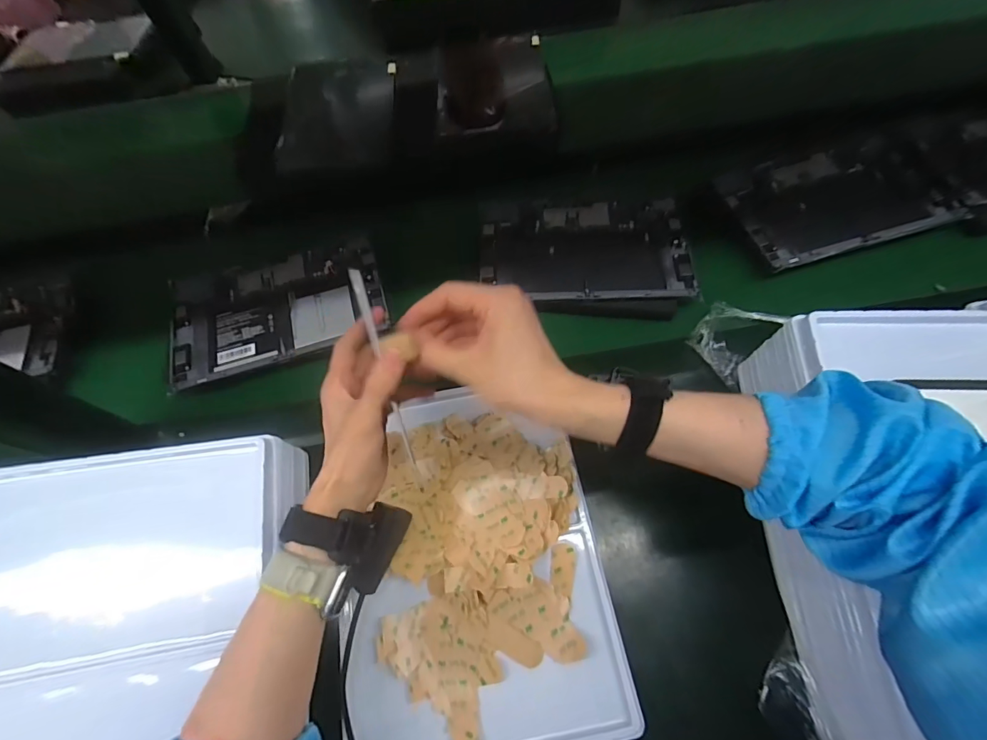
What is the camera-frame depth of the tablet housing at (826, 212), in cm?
57.8
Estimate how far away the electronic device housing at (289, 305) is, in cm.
54.3
